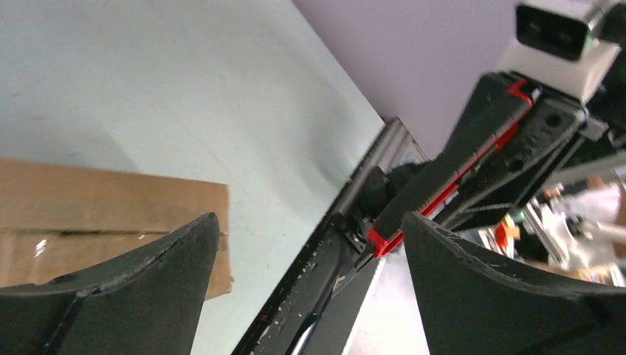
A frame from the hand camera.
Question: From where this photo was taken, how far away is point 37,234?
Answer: I'd estimate 0.195 metres.

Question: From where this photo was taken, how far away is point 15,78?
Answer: I'd estimate 0.320 metres.

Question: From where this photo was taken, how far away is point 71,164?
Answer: I'd estimate 0.324 metres.

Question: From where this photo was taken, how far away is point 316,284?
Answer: I'd estimate 0.467 metres.

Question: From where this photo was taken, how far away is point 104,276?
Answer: I'd estimate 0.074 metres.

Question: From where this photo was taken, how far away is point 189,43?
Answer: I'd estimate 0.479 metres.

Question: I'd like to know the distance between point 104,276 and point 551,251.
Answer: Around 1.602 metres, point to point.

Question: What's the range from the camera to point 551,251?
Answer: The camera is 1.284 metres from point 551,251.

